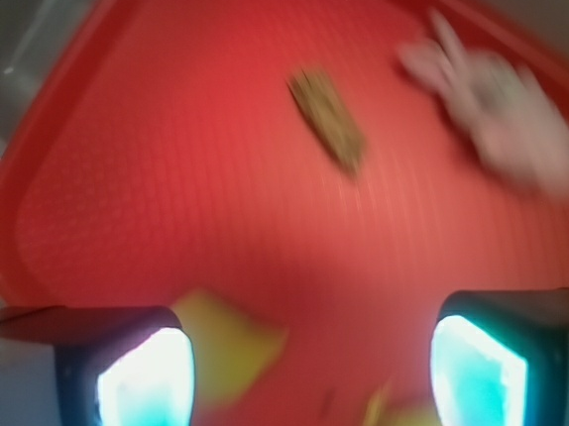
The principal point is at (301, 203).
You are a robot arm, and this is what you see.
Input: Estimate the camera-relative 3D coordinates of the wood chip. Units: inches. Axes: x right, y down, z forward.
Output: (0.4, -2.1, 6.9)
